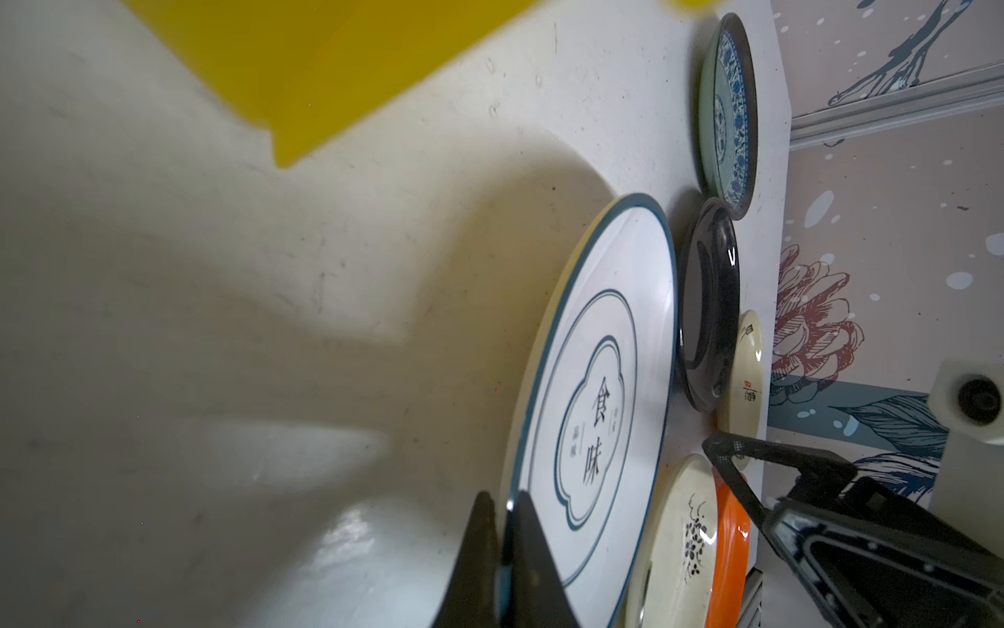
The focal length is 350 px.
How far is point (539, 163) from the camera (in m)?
0.142
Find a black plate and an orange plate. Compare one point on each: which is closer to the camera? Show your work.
Black plate: pixel (709, 256), depth ≈ 27.2 cm
Orange plate: pixel (730, 576), depth ≈ 34.6 cm
Depths: 27.2 < 34.6
Closer: black plate
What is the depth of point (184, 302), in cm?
6.9
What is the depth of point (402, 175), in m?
0.099
